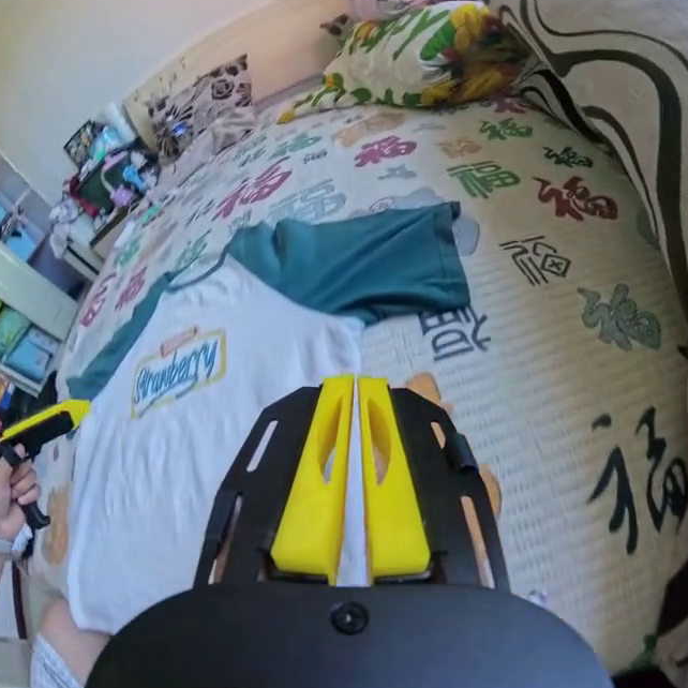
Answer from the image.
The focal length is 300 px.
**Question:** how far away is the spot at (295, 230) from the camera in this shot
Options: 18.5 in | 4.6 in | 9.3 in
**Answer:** 18.5 in

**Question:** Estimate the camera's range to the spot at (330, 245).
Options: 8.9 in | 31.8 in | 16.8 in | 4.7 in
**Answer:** 16.8 in

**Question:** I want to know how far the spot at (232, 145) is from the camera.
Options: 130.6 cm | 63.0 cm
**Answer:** 130.6 cm

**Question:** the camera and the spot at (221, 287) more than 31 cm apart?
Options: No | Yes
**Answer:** Yes

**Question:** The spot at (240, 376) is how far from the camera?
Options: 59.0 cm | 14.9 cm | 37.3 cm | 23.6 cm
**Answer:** 37.3 cm

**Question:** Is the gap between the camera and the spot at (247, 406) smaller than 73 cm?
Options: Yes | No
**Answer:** Yes

